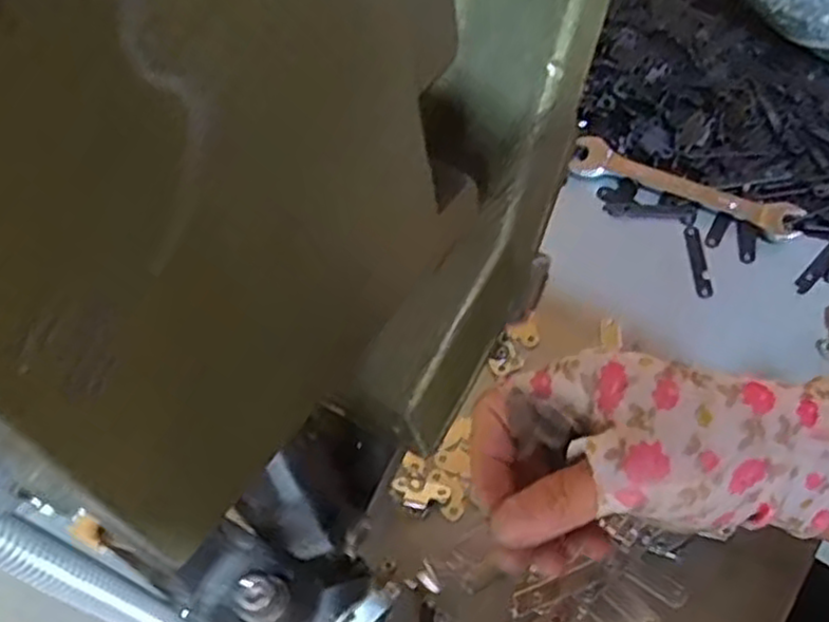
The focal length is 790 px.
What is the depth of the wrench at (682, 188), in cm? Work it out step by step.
Opposite edges: (573, 151), (795, 227)
Real size across the view ≈ 14.2 cm
Apparent size = √((795 − 573)² + (227 − 151)²) = 235 px
Distance from the camera = focal length × real size / apparent size = 790 × 14.2 / 235 = 47.7 cm
